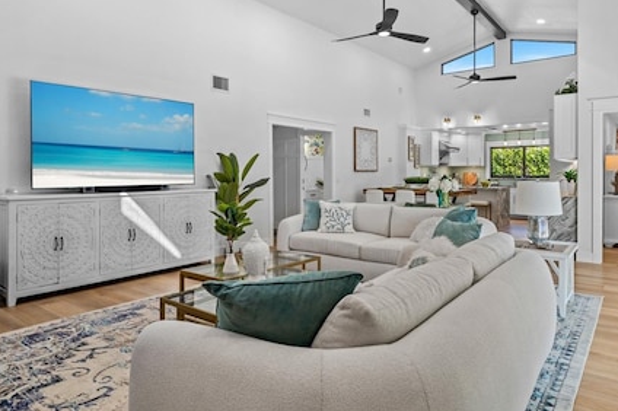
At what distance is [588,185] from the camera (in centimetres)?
575

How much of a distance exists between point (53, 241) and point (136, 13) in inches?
108

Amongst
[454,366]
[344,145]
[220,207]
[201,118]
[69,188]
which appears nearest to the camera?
[454,366]

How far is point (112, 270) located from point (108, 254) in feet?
0.57

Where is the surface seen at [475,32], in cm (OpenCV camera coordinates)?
(354, -367, 938)

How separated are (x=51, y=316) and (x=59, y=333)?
510mm

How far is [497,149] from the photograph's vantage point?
11.1m

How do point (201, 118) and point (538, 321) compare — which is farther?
point (201, 118)

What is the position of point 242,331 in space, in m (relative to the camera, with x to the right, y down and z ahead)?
(-0.20, 0.37, 1.38)

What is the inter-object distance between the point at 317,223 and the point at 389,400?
415 cm

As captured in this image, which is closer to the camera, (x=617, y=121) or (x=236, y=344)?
(x=236, y=344)

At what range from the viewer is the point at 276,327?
4.38 ft

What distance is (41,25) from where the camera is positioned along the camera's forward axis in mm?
4363

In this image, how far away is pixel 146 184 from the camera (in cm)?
520

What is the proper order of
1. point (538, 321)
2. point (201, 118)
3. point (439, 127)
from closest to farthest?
point (538, 321) → point (201, 118) → point (439, 127)

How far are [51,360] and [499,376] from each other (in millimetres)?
2555

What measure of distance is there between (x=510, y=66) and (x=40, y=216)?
369 inches

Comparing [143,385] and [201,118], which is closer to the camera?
[143,385]

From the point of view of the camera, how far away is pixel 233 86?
6.39 m

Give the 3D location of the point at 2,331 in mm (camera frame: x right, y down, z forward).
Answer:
(-2196, 893, 3340)

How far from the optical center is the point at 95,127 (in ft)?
15.4

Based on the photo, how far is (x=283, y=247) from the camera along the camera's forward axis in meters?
5.17

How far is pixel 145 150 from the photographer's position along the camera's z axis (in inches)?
203
